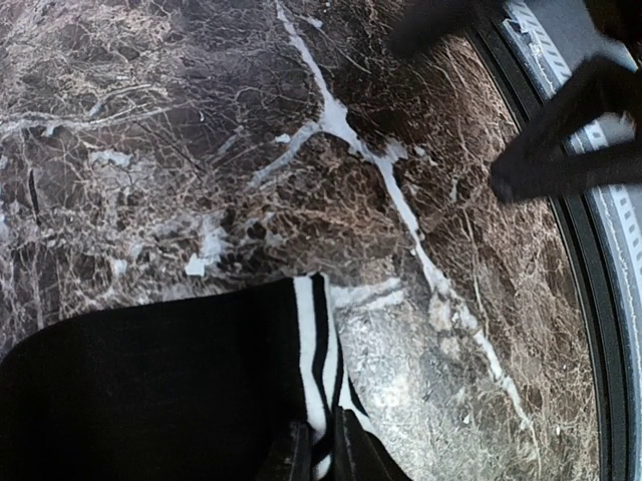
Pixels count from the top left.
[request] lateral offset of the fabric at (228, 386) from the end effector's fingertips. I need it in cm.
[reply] 2.7 to the left
